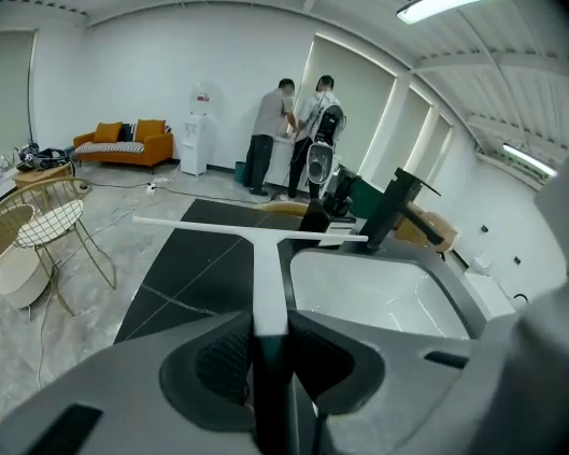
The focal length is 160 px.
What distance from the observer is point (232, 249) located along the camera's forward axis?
23.3cm

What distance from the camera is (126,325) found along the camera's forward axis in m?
0.10

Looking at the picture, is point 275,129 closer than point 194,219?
No

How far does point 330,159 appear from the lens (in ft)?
5.42

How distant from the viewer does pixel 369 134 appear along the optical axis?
8.229 ft

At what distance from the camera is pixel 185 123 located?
168.7 centimetres

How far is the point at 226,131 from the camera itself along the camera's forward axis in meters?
2.11

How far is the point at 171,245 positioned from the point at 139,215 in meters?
1.47

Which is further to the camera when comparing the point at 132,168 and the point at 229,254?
the point at 132,168

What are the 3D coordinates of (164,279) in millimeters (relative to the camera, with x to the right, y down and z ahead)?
(-140, 61, 154)

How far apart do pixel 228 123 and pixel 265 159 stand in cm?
92.6

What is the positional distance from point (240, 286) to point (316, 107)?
182.5cm

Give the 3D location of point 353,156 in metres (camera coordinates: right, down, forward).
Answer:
(1.251, -1.273, 2.720)

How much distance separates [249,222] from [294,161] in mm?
1704

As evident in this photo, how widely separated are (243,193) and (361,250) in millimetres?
1904

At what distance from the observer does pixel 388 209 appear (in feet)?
1.03

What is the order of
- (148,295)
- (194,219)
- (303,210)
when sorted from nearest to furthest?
1. (148,295)
2. (194,219)
3. (303,210)

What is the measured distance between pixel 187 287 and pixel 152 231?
50.80 inches

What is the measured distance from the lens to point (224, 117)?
6.522 ft

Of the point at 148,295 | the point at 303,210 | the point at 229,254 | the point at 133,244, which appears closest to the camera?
the point at 148,295

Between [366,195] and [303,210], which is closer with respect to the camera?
[303,210]

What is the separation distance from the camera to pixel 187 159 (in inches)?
76.23

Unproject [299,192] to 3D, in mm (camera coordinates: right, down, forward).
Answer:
(226, -525, 2371)
